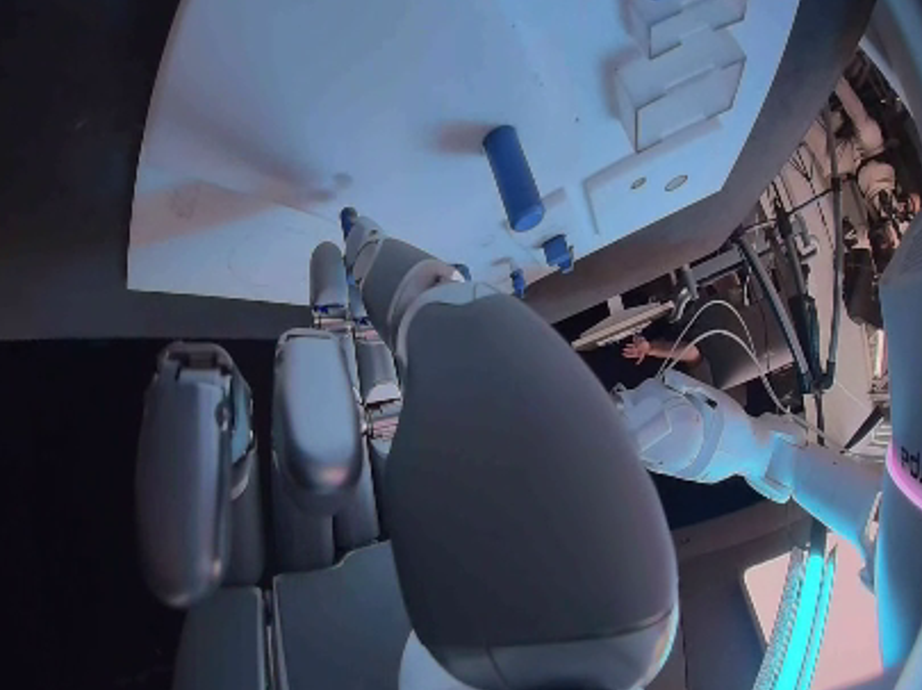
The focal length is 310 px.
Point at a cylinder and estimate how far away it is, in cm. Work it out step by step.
Position in the image: (515, 181)
Edges: (497, 129), (530, 226)
Apparent span = √((530 - 497)² + (226 - 129)²) = 102 px
Real span ≈ 4.1 cm
Depth = focal length · real span / apparent span = 310 · 4.1 / 102 = 12.5 cm
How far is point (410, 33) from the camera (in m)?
0.08
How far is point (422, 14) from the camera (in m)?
0.08
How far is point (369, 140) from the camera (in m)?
0.12
